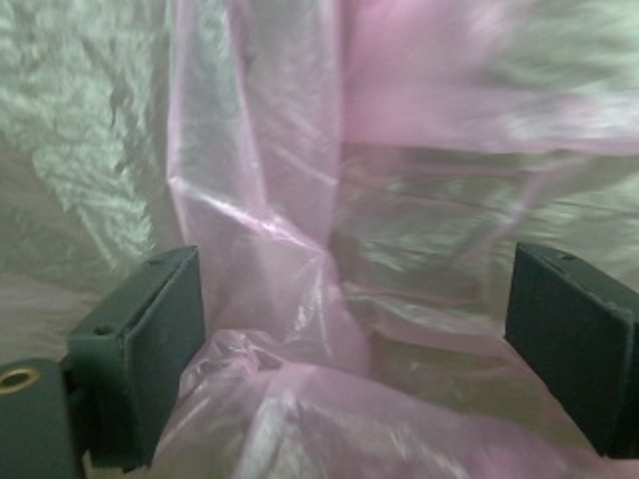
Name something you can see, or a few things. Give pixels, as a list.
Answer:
- pink bag (266, 200)

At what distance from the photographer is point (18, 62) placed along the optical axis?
0.768 feet

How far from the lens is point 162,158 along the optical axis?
240 millimetres

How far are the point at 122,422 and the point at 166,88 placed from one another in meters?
0.216

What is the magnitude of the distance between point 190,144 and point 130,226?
0.055m

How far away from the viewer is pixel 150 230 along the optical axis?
0.235m

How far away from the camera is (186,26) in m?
0.242

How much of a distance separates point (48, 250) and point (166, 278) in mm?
188

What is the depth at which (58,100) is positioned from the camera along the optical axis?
0.236m

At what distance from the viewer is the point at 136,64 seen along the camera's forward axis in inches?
9.52

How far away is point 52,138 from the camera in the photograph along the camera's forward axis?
234mm

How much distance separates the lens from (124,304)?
7.2 cm

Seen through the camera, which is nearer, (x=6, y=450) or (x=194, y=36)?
(x=6, y=450)

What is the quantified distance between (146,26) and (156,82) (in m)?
0.034

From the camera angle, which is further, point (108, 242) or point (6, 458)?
point (108, 242)

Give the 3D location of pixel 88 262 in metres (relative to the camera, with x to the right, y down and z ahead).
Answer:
(-0.122, 0.012, 0.230)

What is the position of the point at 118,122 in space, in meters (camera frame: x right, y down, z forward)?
(-0.110, -0.064, 0.238)

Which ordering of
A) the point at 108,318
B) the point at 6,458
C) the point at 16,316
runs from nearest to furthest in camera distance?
the point at 6,458, the point at 108,318, the point at 16,316
